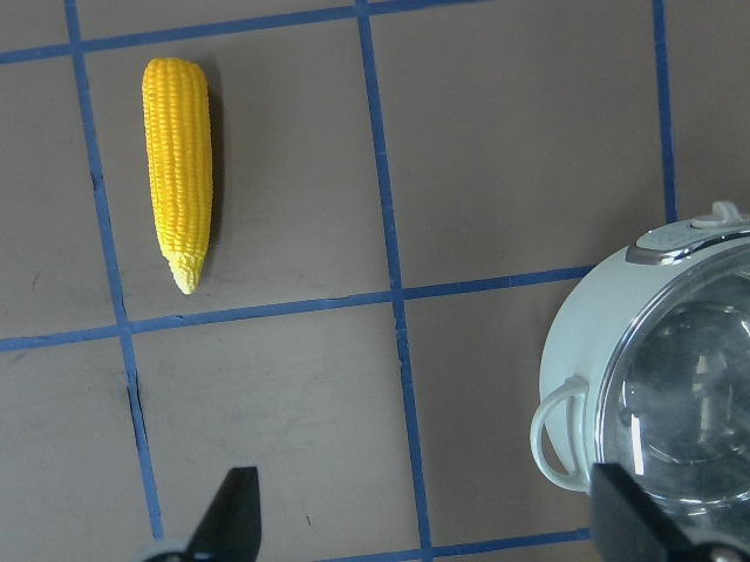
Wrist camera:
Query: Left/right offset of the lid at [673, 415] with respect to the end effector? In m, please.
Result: Right: 0.222 m.
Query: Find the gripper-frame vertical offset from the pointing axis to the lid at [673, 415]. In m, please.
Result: Down: 0.076 m.
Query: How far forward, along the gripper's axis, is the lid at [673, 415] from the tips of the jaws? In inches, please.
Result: 10.3 in.
